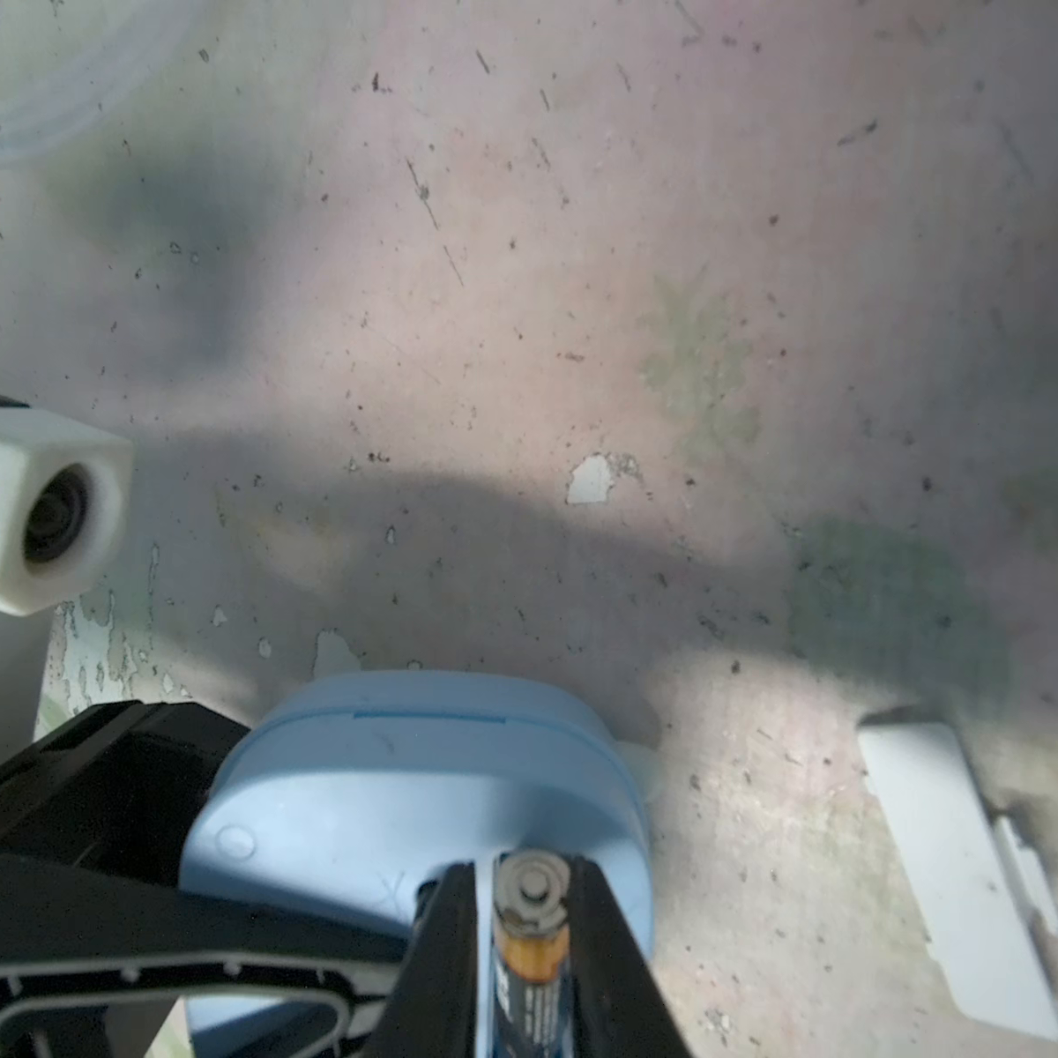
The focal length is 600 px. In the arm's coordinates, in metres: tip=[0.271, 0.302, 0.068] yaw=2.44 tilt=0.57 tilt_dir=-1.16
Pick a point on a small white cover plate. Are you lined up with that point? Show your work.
Small white cover plate: at (953, 860)
Going straight down, the gripper lands at: (624, 732)
Gap right in the picture ≈ 0.065 m
Gap up in the picture ≈ -0.007 m
Picture right, in the arm's axes = (cos(yaw), sin(yaw)) = (cos(2.44), sin(2.44)) = (-0.764, 0.645)
Picture up, in the arm's axes = (-sin(yaw), cos(yaw)) = (-0.645, -0.764)
Move = gap right × picture right + gap up × picture up = 0.065 × (-0.764, 0.645) + (-0.007) × (-0.645, -0.764) = (-0.045, 0.047) m
Target = tip + move = (0.271, 0.302) + (-0.045, 0.047) = (0.226, 0.349) m
Distance to move = √((-0.045)² + 0.047²) = 0.065 m
Lined up (within 0.02 m)? 0.065 ≥ 0.02, so no
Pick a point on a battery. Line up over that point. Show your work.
Battery: at (532, 924)
Going straight down, the gripper lands at: (624, 732)
Gap right in the picture ≈ 0.011 m (measured parallel to the ground, though from here the point appears left of the landing spot)
Gap up in the picture ≈ 0.009 m (measured parallel to the ground, though from here the point appears below the landing spot)
Picture right, in the arm's axes = (cos(yaw), sin(yaw)) = (cos(2.44), sin(2.44)) = (-0.764, 0.645)
Picture up, in the arm's axes = (-sin(yaw), cos(yaw)) = (-0.645, -0.764)
Move = gap right × picture right + gap up × picture up = 0.011 × (-0.764, 0.645) + 0.009 × (-0.645, -0.764) = (-0.014, 0.000) m
Target = tip + move = (0.271, 0.302) + (-0.014, 0.000) = (0.257, 0.302) m
Distance to move = √((-0.014)² + 0.000²) = 0.014 m
Already lined up (within 0.02 m)? 0.014 < 0.02, so yes
